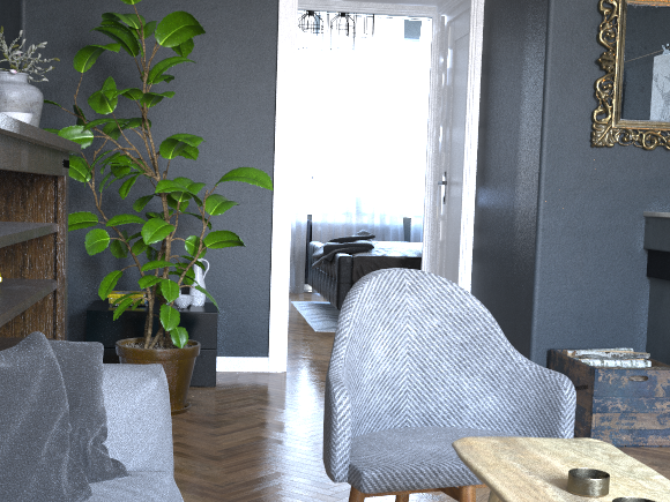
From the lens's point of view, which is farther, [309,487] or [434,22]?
[434,22]

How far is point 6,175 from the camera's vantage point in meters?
4.14

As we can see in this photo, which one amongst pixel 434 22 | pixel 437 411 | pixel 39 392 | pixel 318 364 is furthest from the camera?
pixel 434 22

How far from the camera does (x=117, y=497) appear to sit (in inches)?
75.7

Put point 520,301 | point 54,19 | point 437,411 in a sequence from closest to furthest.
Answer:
point 437,411 < point 520,301 < point 54,19

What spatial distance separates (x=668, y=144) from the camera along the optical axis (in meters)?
4.75

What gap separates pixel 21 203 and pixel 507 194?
238 centimetres

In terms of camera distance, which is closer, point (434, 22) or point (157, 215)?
point (157, 215)

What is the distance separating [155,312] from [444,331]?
2719 mm

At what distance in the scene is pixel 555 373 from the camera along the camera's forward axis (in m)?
2.54

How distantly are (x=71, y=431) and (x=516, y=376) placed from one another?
1.20 meters

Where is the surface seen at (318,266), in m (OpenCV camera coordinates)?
(-0.14, 0.12, 8.26)

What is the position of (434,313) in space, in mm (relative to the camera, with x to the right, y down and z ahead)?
(260, 163, 2670)

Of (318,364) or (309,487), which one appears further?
(318,364)

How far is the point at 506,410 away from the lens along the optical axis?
8.60 ft

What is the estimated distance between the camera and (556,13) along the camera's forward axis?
467 cm

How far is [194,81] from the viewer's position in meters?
5.60

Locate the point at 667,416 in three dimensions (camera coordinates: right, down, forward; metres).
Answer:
(1.37, 0.68, 4.23)

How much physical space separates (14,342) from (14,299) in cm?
72

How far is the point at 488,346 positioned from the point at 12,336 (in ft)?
7.58

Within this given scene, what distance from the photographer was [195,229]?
5642 millimetres

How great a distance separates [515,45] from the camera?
5136mm

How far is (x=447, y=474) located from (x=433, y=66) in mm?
4758
